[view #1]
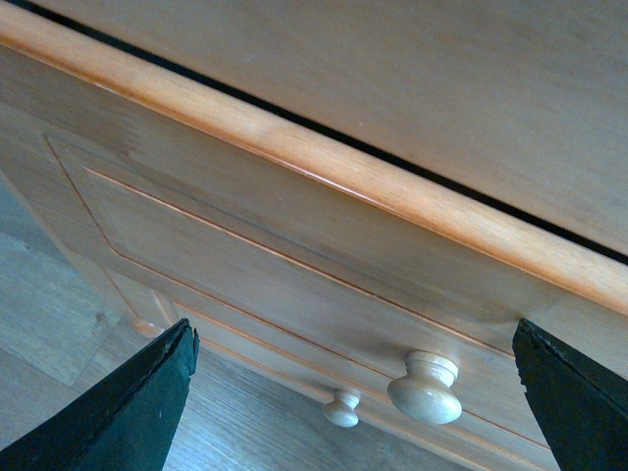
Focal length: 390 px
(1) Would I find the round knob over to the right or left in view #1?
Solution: Right
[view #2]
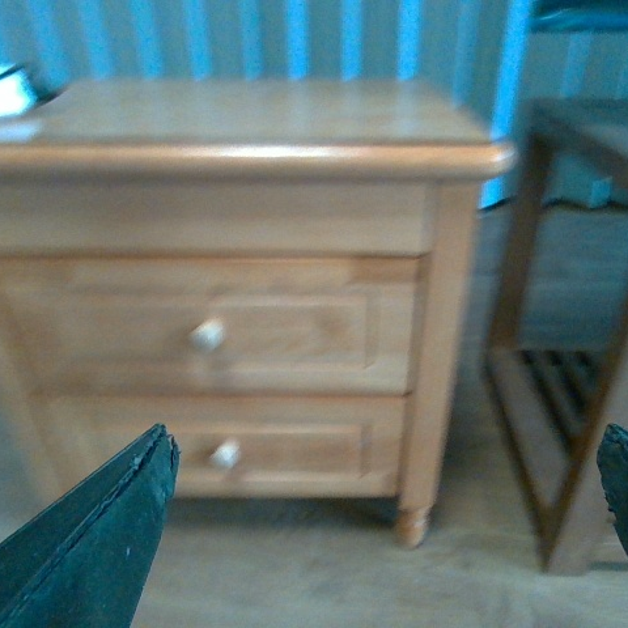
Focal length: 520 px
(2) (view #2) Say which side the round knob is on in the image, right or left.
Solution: Left
